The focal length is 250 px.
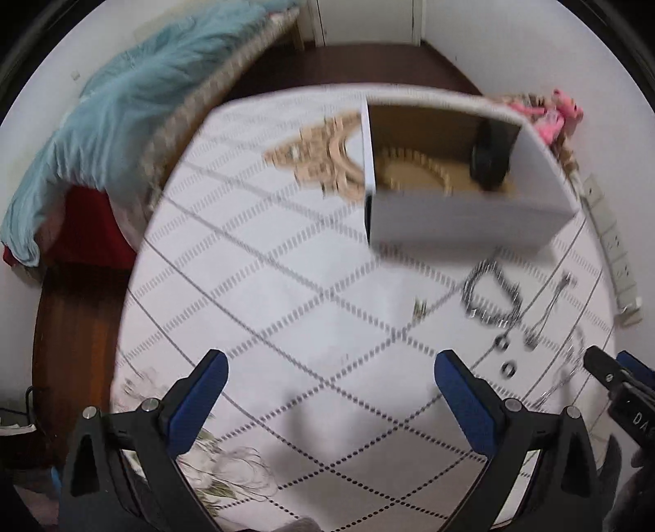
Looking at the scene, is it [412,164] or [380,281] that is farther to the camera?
[412,164]

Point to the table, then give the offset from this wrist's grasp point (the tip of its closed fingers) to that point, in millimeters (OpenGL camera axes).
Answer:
[262,287], offset (-55, 28, -73)

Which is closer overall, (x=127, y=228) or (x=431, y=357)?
(x=431, y=357)

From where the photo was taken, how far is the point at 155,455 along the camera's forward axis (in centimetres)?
4.1

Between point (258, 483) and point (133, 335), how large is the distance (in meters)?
0.189

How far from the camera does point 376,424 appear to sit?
15.5cm

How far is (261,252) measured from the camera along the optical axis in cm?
21.6

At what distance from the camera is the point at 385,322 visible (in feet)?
0.598

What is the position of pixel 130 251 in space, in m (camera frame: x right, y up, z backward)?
(-0.432, 0.058, -0.418)

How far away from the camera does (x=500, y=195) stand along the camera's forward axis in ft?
0.687

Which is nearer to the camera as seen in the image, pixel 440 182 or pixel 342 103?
pixel 440 182

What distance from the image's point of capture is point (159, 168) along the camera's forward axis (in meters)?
0.385

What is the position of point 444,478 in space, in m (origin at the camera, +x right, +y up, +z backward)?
(0.087, -0.151, -0.130)

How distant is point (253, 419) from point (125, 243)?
47.7 cm

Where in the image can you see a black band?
[489,156]

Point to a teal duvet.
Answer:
[123, 107]

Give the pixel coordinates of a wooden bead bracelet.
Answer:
(414,168)

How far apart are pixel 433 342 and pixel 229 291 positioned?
0.172m

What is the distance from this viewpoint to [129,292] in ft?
0.717

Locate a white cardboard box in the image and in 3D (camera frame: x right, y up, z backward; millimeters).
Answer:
(459, 223), at (94, 40, -163)

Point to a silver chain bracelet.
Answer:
(491, 299)

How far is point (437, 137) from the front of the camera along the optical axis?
211 millimetres

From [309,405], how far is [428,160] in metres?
0.256
